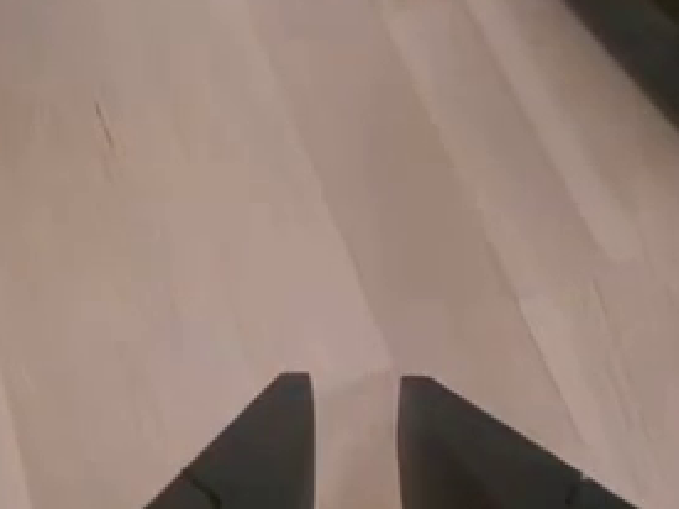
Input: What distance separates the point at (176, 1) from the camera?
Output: roughly 349 mm
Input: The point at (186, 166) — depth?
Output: roughly 318 mm
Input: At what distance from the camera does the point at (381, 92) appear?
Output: roughly 317 mm
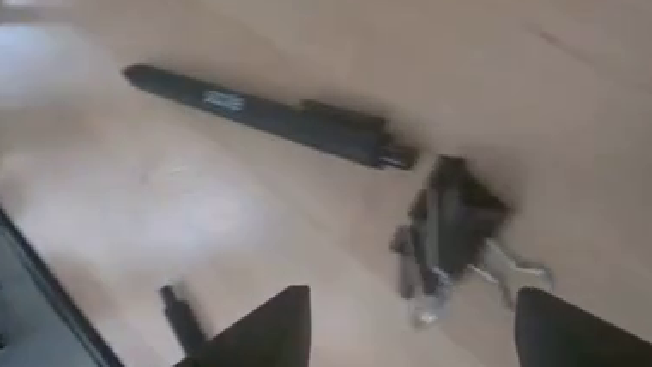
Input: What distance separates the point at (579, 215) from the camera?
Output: roughly 119 mm
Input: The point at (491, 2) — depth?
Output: roughly 123 mm
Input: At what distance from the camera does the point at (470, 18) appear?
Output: roughly 128 mm
